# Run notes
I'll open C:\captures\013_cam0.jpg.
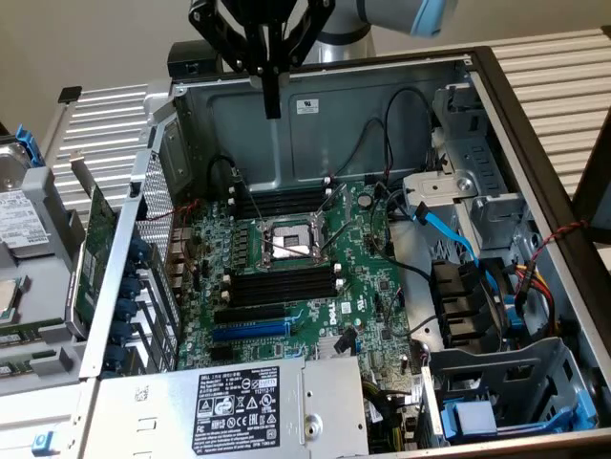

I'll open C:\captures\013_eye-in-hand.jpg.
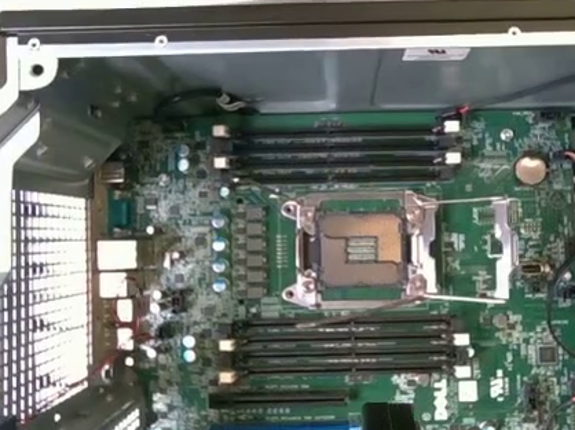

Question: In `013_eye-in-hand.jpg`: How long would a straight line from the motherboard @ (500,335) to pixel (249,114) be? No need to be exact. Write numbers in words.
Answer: twenty-two centimetres

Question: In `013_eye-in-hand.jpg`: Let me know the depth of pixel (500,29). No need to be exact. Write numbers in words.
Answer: twenty centimetres

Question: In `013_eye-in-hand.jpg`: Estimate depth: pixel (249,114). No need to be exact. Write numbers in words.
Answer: thirty-seven centimetres

